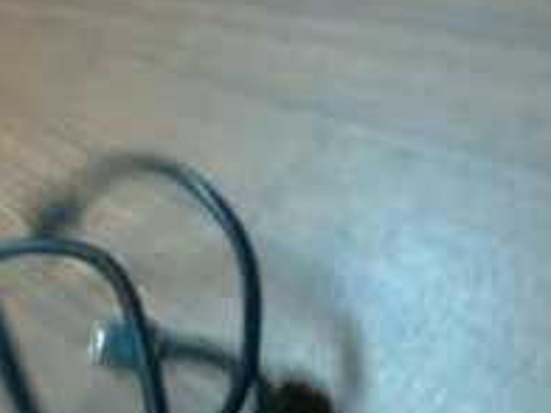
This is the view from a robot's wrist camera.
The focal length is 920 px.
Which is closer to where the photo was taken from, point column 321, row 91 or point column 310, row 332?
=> point column 310, row 332
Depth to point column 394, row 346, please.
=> 10.5 inches
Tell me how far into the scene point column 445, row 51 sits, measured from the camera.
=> 12.7 inches
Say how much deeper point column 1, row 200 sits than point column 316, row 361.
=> 5.8 inches
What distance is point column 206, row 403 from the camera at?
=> 11.5 inches
